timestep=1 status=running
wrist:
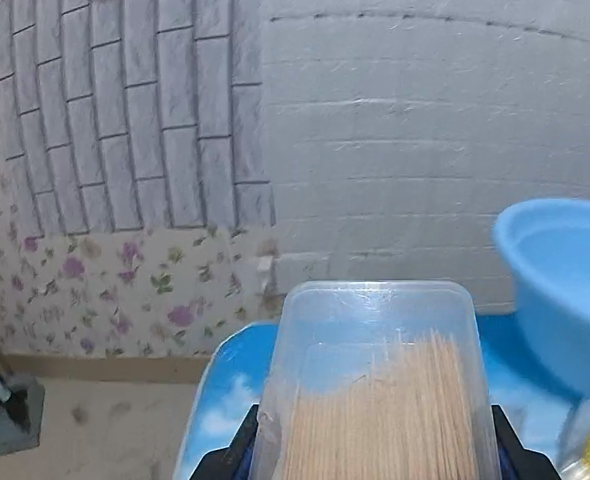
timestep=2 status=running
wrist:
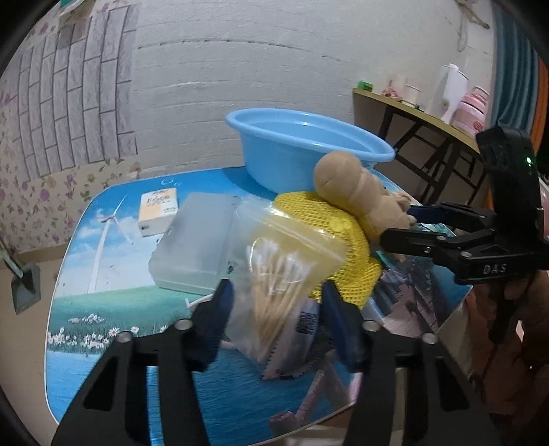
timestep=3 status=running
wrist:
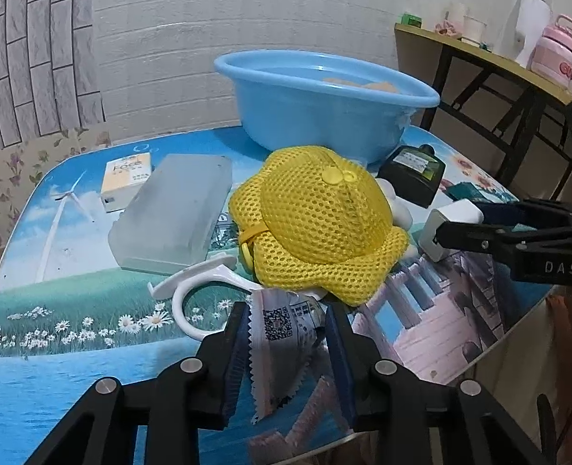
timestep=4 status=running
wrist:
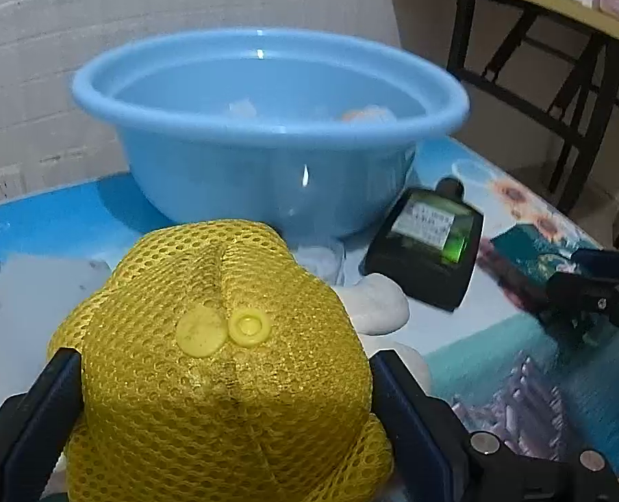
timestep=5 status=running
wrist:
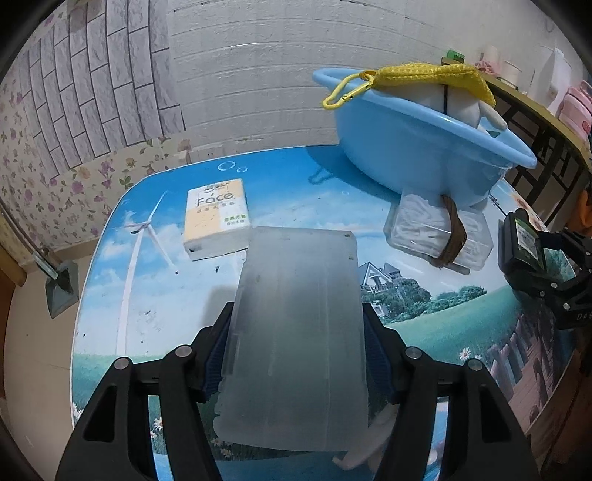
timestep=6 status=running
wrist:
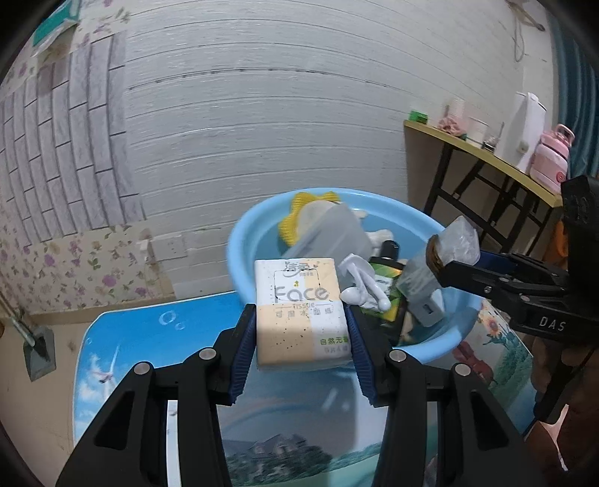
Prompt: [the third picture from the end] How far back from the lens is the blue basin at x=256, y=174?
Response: Depth: 192 mm.

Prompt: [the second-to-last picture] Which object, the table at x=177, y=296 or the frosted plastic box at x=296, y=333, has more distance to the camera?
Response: I'd go with the table.

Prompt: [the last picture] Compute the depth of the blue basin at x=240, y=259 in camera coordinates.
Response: About 183 mm from the camera.

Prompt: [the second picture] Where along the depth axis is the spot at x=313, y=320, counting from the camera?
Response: Looks like 107 mm.

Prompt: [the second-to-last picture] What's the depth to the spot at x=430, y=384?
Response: I'd estimate 53 mm.

